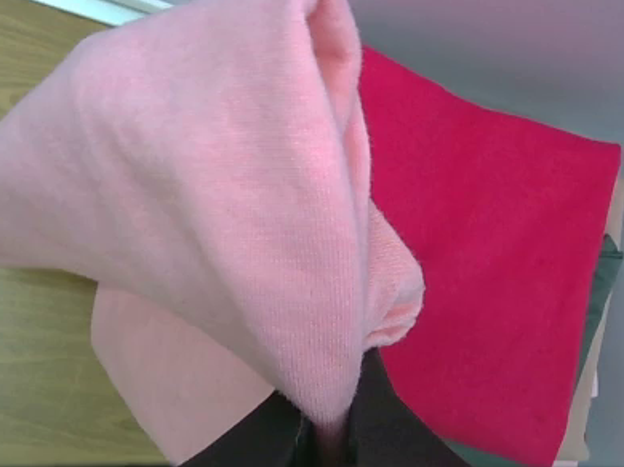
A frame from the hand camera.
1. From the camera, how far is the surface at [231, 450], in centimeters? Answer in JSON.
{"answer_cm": 8.5}
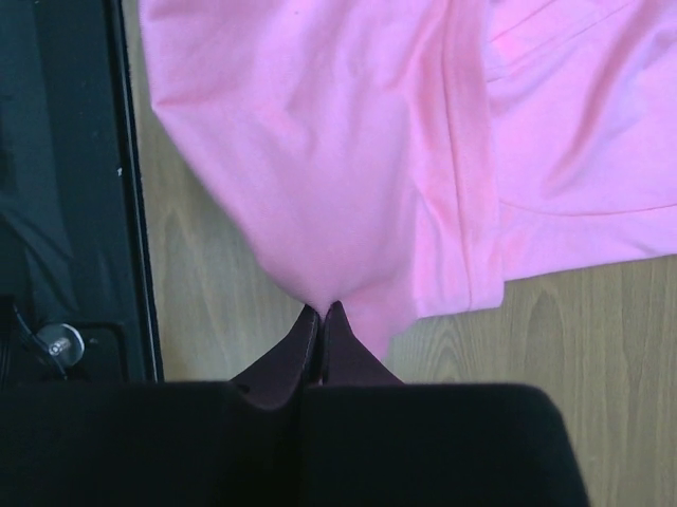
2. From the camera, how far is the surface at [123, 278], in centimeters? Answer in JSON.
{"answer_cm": 25.9}
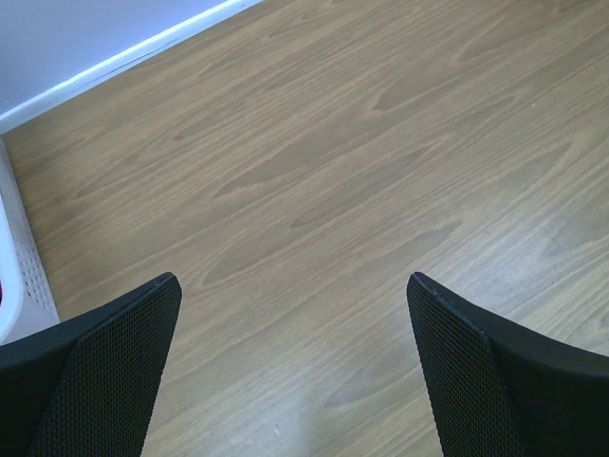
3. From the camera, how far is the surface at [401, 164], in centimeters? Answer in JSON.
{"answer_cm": 40.0}
